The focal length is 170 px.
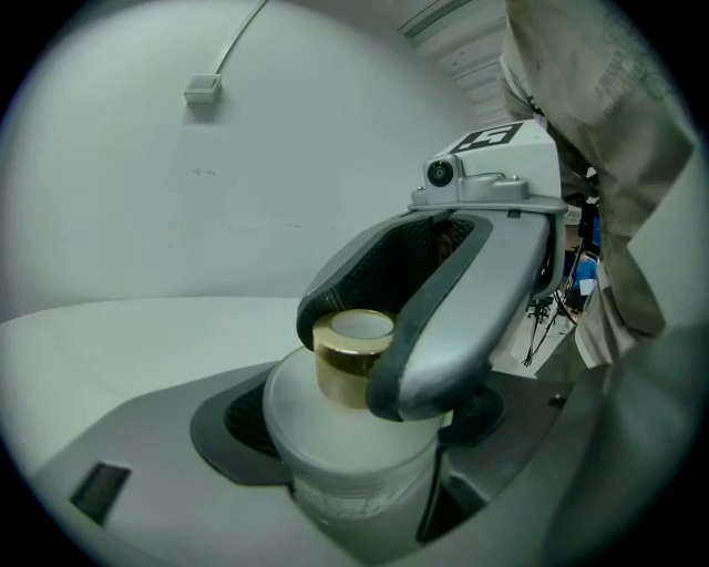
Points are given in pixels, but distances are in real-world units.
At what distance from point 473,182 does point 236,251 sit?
0.48 meters

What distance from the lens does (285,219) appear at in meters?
0.43

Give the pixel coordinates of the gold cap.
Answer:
(352, 353)

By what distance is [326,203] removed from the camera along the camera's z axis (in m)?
0.49

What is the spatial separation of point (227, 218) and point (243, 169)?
0.14m

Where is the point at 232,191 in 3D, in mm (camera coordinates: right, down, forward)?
(-315, -234, 342)

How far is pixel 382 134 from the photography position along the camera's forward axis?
0.55 metres

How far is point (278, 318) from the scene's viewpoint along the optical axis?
307 millimetres

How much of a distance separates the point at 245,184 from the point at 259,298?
30.2 cm

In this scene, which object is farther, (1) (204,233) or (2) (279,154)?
(2) (279,154)

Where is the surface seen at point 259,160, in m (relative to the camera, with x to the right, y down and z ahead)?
(-0.258, -0.331, 0.358)

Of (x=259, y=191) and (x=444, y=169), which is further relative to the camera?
(x=259, y=191)

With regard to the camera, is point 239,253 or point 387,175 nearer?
point 239,253

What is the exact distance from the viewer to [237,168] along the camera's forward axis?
33.4cm

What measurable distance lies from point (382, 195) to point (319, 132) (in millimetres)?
318

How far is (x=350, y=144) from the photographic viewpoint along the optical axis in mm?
488

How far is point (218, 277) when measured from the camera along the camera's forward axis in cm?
36.4

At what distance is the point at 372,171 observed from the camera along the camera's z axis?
0.56m
